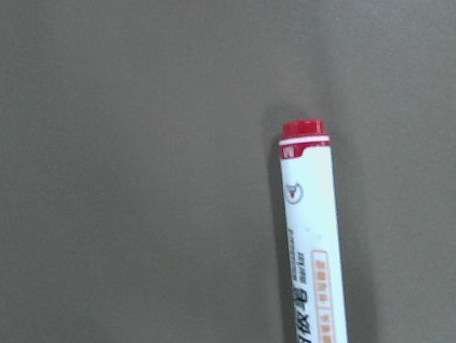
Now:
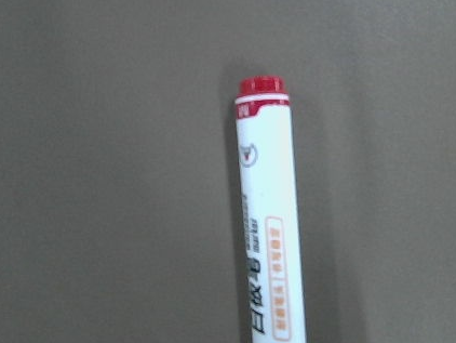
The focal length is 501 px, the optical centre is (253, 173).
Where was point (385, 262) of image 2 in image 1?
[419, 287]
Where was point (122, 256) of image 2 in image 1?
[173, 287]
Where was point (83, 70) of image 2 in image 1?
[134, 114]
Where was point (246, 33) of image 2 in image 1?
[285, 75]
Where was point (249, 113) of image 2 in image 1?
[293, 154]
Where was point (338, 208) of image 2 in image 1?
[375, 237]
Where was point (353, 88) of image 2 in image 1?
[386, 125]
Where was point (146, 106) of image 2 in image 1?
[193, 146]
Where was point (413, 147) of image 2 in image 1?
[443, 179]
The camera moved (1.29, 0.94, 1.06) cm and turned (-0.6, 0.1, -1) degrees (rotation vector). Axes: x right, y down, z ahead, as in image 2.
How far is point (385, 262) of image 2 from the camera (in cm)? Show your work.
In image 1: (419, 287)
Lens distortion: small
With the camera's turn undone = (419, 287) rotated by (0.6, -0.1, 1) degrees = (416, 284)
Disparity in x = 416 - 385 = 31 px
Pixels from centre = 416 - 253 = 163 px
Depth = (focal length · move right - pixels from centre · move ahead) / disparity = (501 · 1.29 - 163 · 1.06) / 31 = (646.29 - 172.78) / 31 = 473.51 / 31 = 15.3 cm
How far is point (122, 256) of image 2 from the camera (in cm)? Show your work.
In image 1: (173, 287)
Lens distortion: small
With the camera's turn undone = (173, 287) rotated by (0.6, -0.1, 1) degrees = (170, 280)
Disparity in x = 170 - 122 = 48 px
Pixels from centre = 170 - 253 = -83 px
Depth = (focal length · move right - pixels from centre · move ahead) / disparity = (501 · 1.29 - (-83) · 1.06) / 48 = (646.29 - (-87.98)) / 48 = 734.27 / 48 = 15.3 cm
